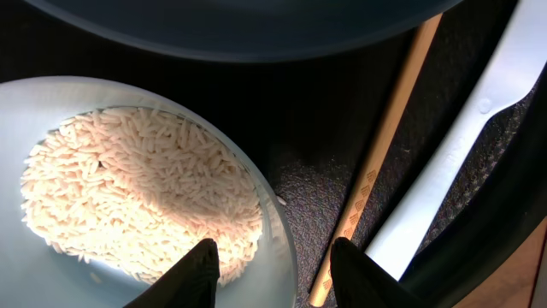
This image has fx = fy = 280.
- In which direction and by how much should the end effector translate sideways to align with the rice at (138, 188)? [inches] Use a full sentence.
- The left/right displacement of the rice at (138, 188) relative to the tool tip is 2.1 inches left.
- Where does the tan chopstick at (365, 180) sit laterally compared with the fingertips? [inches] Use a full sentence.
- Seen from the wrist camera, the tan chopstick at (365, 180) is offset from the fingertips by 1.6 inches right.
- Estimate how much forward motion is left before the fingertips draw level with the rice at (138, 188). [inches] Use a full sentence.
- The fingertips would come level with the rice at (138, 188) after a forward move of 0.9 inches.
